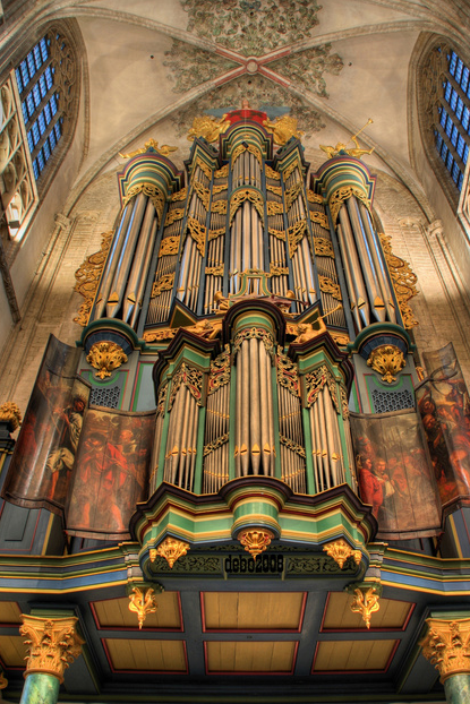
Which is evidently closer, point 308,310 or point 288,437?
point 288,437

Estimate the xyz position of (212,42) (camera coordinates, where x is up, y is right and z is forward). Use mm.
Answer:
(9251, -675, 20495)

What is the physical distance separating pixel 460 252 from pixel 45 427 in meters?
11.5

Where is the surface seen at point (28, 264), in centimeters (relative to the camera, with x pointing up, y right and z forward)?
(205, -482, 1604)

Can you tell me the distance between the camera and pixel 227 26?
2051cm

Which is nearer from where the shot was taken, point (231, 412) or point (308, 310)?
point (231, 412)

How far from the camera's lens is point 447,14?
1638 cm

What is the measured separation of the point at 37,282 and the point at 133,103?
303 inches

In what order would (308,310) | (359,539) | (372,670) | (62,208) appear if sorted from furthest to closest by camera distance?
(62,208) > (308,310) > (372,670) > (359,539)

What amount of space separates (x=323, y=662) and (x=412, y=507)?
2.37 meters

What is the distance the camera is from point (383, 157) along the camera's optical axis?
20.3 metres

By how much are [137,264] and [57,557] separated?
7244 mm

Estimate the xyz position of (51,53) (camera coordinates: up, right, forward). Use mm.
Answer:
(7614, -4680, 17556)

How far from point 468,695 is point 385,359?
5293 mm

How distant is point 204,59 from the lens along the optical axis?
68.6 ft

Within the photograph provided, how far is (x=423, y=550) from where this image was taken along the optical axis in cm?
862

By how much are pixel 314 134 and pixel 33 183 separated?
946cm

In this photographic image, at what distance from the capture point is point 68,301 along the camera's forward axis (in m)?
15.8

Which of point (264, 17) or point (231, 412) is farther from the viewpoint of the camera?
point (264, 17)

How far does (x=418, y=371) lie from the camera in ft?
36.9

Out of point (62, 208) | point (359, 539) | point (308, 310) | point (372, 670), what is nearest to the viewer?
point (359, 539)

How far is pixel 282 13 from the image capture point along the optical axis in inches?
791

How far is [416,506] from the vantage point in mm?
8443
